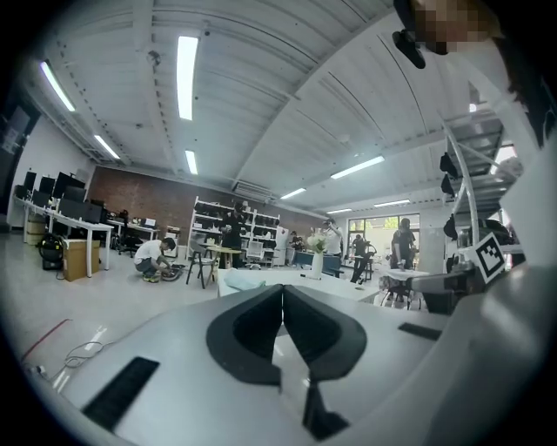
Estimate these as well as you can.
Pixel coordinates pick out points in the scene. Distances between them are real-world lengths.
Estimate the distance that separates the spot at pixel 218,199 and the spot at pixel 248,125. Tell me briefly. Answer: About 3.23 meters, straight-line.
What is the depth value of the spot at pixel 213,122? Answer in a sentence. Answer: I'd say 1.87 meters.
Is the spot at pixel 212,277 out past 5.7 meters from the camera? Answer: No
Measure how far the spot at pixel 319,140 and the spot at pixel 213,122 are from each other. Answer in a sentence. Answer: That's roughly 1.99 meters.
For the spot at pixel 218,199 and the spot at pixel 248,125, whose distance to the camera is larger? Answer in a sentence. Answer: The spot at pixel 218,199 lies farther out.
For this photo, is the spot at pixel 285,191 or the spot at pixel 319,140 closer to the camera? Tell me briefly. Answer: Going with the spot at pixel 319,140.
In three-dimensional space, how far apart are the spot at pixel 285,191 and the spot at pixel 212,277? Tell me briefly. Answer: Approximately 3.80 meters.
